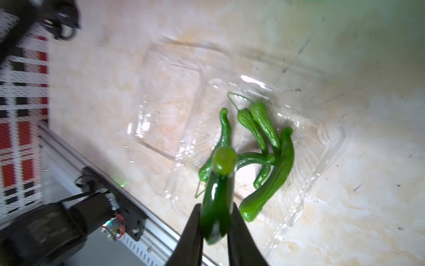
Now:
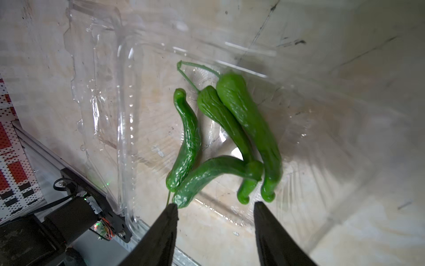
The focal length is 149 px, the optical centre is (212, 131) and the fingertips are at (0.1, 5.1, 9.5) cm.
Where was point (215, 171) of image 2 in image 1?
[244, 162]
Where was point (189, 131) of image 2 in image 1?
[225, 136]
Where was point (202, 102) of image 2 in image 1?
[242, 117]
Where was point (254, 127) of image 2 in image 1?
[271, 134]
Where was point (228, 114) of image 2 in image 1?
[256, 125]
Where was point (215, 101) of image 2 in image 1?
[249, 117]
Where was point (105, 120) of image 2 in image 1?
[147, 126]
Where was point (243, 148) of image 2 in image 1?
[263, 146]
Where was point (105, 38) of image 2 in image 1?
[168, 69]
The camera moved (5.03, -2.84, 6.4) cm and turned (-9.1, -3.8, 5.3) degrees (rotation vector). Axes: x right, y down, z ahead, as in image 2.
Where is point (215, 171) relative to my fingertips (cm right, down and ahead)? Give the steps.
In image 1: (244, 162)
Lens distortion: small
Without the rotation = (244, 162) rotated by (9.1, 3.8, -5.3) degrees = (255, 135)
Parallax in x = 255 - 215 = 40 px
Pixels from centre = 255 - 212 = 43 px
Depth = (focal length · move right - pixels from centre · move ahead) / parallax = (149 · 5.03 - 43 · 6.4) / 40 = (749.47 - 275.2) / 40 = 474.27 / 40 = 11.9 cm
Right of the camera ≈ 0.2 cm
Down from the camera ≈ 3.0 cm
Offset = (right, down, depth) - fingertips = (0.2, 3.0, 11.9) - (0.1, 5.1, 9.5) = (0.1, -2.1, 2.4) cm
Between the fingers? no
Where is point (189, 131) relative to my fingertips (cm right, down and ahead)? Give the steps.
In image 1: (225, 136)
Lens distortion: small
Without the rotation = (225, 136) rotated by (9.1, 3.8, -5.3) degrees = (234, 110)
Parallax in x = 234 - 189 = 45 px
Pixels from centre = 234 - 212 = 22 px
Depth = (focal length · move right - pixels from centre · move ahead) / parallax = (149 · 5.03 - 22 · 6.4) / 45 = (749.47 - 140.8) / 45 = 608.67 / 45 = 13.5 cm
Right of the camera = (x - centre x) · depth / focal length = (189 - 212) · 13.5 / 149 = -2.1 cm
Down from the camera = (y - centre y) · depth / focal length = (131 - 131) · 13.5 / 149 = 0.0 cm
Offset = (right, down, depth) - fingertips = (-2.1, 0.0, 13.5) - (0.1, 5.1, 9.5) = (-2.2, -5.1, 4.0) cm
Between the fingers? no
